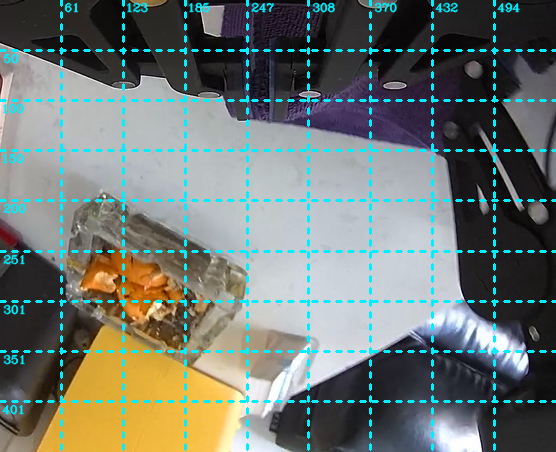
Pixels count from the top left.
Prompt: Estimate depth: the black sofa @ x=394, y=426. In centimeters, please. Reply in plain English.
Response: Depth: 55.6 cm.

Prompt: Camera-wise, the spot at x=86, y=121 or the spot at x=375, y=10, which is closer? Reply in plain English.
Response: The spot at x=375, y=10 is in front.

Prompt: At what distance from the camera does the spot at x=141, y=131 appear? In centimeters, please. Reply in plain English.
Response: The spot at x=141, y=131 sits about 23.8 cm away.

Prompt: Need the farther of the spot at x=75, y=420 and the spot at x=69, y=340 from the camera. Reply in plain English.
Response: Probably the spot at x=69, y=340.

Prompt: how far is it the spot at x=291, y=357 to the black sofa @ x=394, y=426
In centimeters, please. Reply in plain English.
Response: The distance is about 35.6 cm.

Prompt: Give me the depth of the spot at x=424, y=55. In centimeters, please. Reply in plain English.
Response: About 8.1 cm.

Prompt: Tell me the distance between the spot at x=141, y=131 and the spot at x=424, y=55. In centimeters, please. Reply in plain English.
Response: I get 20.0 cm.

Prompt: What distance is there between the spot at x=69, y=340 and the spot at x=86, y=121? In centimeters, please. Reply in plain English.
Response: Straight line: 25.9 cm.

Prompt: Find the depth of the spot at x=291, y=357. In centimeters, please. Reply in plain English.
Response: Somewhere near 33.2 cm.

